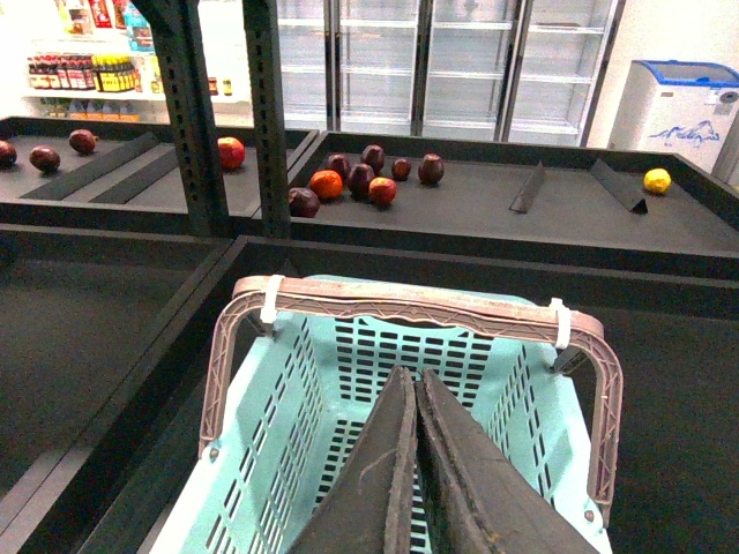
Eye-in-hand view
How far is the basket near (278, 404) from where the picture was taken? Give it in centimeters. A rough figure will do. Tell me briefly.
The distance between the lens and the basket near (278, 404) is 45 centimeters.

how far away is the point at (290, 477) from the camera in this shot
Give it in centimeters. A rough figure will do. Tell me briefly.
Relative to the camera, the point at (290, 477) sits at a depth of 48 centimeters.

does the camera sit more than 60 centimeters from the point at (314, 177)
yes

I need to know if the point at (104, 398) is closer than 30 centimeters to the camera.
no

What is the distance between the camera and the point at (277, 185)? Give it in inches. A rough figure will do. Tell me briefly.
The estimated depth of the point at (277, 185) from the camera is 33 inches.

